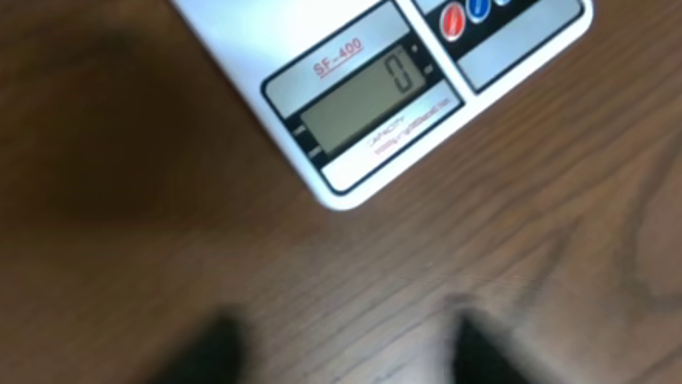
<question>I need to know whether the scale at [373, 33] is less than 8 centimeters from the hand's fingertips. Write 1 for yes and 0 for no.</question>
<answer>0</answer>
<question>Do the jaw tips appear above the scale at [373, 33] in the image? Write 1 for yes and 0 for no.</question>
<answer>0</answer>
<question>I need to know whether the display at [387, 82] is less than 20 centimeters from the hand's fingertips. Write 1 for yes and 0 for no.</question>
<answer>1</answer>
